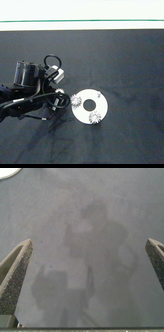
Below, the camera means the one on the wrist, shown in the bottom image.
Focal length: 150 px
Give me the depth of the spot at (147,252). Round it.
0.13 m.
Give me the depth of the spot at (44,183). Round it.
0.34 m.
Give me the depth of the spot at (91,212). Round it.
0.35 m.
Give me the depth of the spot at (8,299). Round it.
0.08 m.
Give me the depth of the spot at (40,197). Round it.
0.33 m.
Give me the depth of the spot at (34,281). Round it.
0.31 m.
